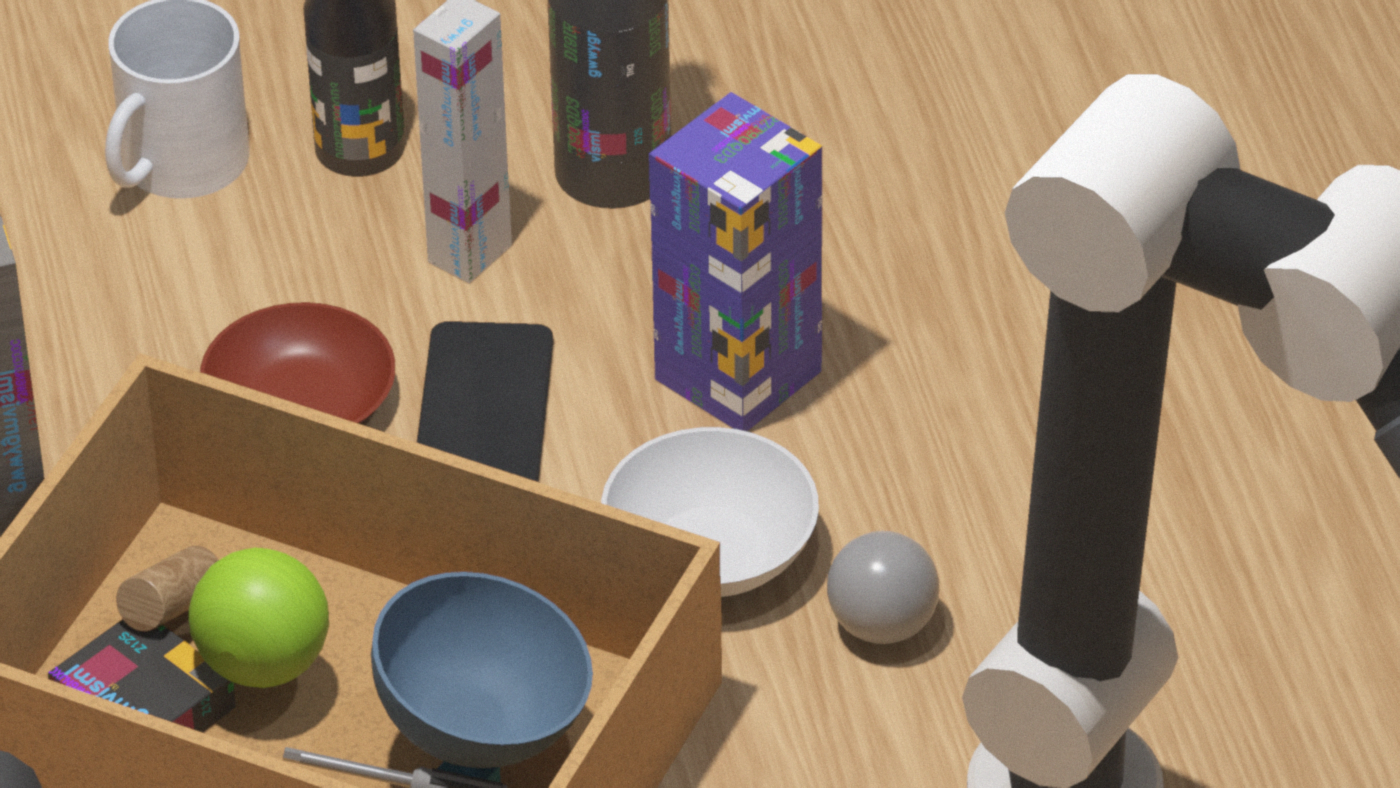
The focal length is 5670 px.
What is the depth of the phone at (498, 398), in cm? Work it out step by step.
Actual size ≈ 7.7 cm
Endpoints: (423, 390), (546, 404)
Size in pixels = √((546 − 423)² + (404 − 390)²) = 124 px
Depth = focal length × actual size / size in pixels = 5670 × 7.7 / 124 = 352.1 cm
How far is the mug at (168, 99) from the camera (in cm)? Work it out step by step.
Actual size ≈ 8.2 cm
Endpoints: (115, 99), (244, 99)
Size in pixels = 244 − 115 = 129 px
Depth = focal length × actual size / size in pixels = 5670 × 8.2 / 129 = 360.4 cm
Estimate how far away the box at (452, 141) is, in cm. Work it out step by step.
Actual size ≈ 5.5 cm
Endpoints: (420, 143), (506, 139)
Size in pixels = √((506 − 420)² + (143 − 139)²) = 86 px
Depth = focal length × actual size / size in pixels = 5670 × 5.5 / 86 = 362.6 cm
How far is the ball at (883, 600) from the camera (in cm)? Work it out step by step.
Actual size ≈ 6.6 cm
Endpoints: (883, 531), (883, 643)
Size in pixels = 643 − 531 = 112 px
Depth = focal length × actual size / size in pixels = 5670 × 6.6 / 112 = 334.1 cm
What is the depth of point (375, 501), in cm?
336.0
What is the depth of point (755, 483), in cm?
343.6
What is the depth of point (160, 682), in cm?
330.9
